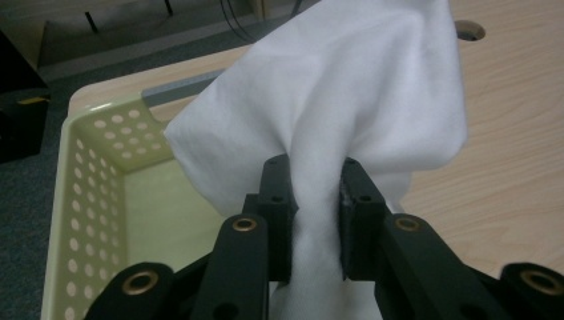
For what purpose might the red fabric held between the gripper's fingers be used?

The fabric is white, not red.

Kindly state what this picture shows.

The picture shows a black gripper grasping a white cloth beside a pale yellow-green basket on a light wood-patterned table.

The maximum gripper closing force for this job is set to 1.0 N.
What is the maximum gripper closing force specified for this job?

The maximum gripper closing force is 1.0 N.

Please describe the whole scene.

A black two-fingered gripper is holding a white cloth above a light wood-patterned table. To the left is a pale yellow-green plastic basket with round holes in its side and a grey handle. A dark carpeted floor and some cables are visible beyond the table.

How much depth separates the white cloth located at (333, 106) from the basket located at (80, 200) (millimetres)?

approx. 123 millimetres

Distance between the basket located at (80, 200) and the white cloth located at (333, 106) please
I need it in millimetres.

approx. 218 millimetres

